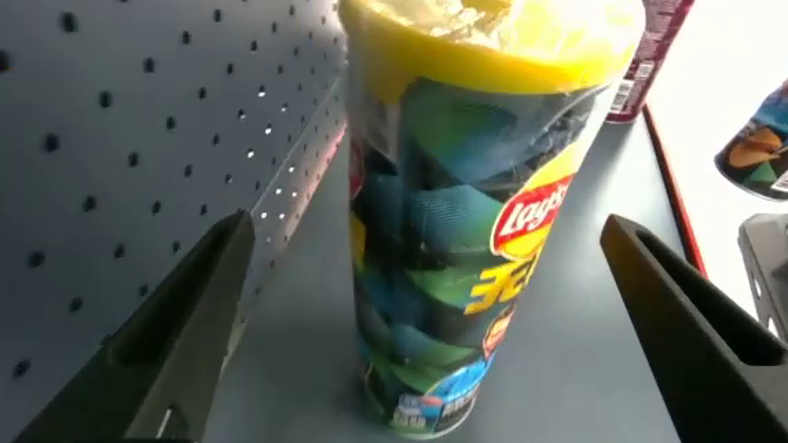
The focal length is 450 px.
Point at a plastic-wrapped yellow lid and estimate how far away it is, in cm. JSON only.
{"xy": [487, 41], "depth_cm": 9.0}
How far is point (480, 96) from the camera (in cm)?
9.6
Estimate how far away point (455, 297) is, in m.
0.149
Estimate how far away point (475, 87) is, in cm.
9.4
